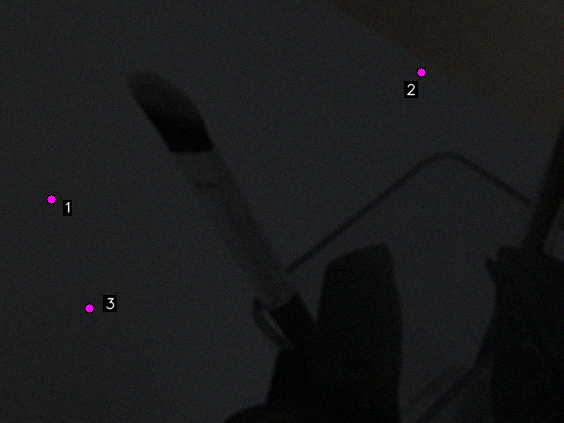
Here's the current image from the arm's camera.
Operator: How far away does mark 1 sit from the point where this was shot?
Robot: 340 mm
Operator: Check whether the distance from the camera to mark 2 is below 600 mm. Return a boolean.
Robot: true
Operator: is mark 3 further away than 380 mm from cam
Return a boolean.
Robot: false
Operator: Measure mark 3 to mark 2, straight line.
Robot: 173 mm
